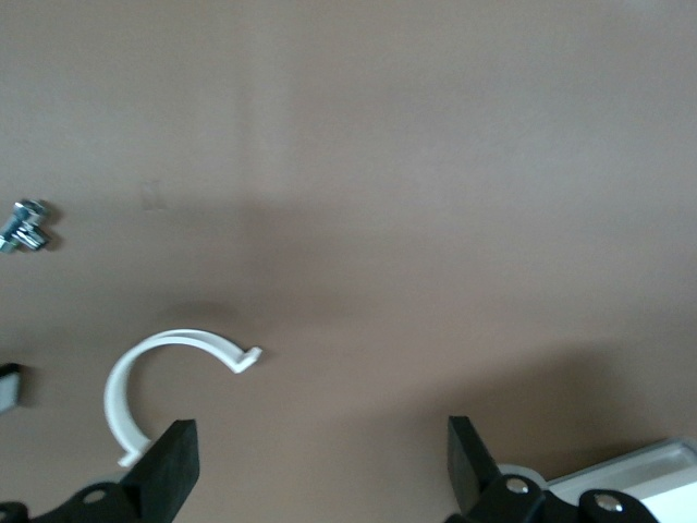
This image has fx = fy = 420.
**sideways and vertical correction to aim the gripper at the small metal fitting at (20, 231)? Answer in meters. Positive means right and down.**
[-0.317, -0.074]

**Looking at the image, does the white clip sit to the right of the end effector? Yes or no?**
no

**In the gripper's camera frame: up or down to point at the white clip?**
down

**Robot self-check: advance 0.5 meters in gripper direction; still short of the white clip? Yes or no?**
no

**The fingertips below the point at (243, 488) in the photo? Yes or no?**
no

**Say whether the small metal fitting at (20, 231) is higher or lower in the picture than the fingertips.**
higher

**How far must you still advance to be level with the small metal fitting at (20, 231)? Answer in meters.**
0.255

